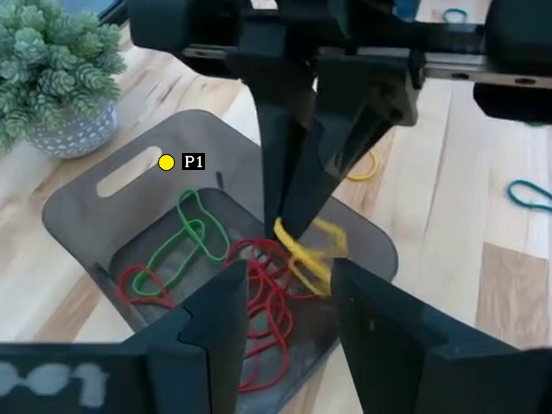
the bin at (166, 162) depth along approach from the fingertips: 0.204 meters
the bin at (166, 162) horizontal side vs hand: left
